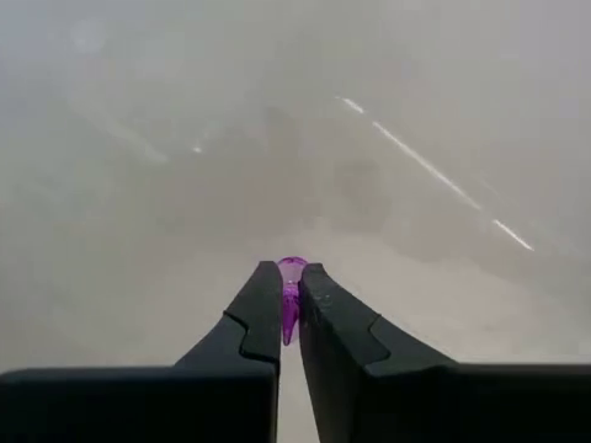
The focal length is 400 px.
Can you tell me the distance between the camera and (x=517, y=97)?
0.180 metres

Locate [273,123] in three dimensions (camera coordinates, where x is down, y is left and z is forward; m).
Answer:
(-0.042, 0.010, 0.173)

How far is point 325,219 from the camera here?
18.3 centimetres

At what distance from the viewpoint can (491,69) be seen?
0.176 m

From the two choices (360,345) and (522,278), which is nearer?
(360,345)

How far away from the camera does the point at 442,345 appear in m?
0.201

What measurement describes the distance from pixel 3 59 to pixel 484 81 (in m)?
0.205

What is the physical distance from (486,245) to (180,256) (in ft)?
0.465

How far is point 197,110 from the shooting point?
0.554 ft

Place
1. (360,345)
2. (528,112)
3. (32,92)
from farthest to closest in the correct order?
(528,112) → (32,92) → (360,345)

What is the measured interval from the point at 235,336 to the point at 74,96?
0.483 ft

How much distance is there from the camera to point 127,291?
182 mm

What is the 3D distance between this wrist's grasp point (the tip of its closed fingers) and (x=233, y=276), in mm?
82

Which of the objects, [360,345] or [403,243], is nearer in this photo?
[360,345]

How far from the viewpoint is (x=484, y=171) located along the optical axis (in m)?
0.185

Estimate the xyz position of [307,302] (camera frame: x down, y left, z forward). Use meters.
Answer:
(0.018, -0.002, 0.091)

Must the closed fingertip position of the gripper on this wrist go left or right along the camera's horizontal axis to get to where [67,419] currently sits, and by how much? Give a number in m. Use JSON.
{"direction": "left", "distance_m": 0.021}

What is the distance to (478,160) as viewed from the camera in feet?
0.604

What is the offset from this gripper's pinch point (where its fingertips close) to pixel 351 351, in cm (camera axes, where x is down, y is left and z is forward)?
(0.3, -0.8, -4.4)

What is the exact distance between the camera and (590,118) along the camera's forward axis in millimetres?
185

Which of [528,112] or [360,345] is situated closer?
[360,345]

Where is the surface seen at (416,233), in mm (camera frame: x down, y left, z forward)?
(5, -55, 188)

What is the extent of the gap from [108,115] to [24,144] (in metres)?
0.041

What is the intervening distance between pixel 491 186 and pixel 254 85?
0.115 metres

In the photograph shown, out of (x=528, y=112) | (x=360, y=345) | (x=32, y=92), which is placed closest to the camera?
(x=360, y=345)

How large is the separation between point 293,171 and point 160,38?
3.10 inches

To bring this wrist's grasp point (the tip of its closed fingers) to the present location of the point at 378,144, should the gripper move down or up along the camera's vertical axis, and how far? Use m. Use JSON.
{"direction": "up", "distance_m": 0.051}
